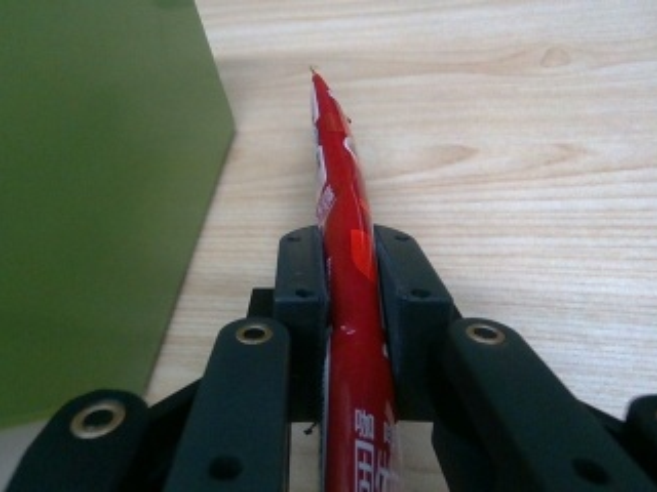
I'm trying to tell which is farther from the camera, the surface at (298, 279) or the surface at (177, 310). The surface at (177, 310).
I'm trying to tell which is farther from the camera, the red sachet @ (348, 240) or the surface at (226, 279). The surface at (226, 279).
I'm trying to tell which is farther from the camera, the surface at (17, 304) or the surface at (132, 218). The surface at (132, 218).
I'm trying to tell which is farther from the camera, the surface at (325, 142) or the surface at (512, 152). The surface at (512, 152).
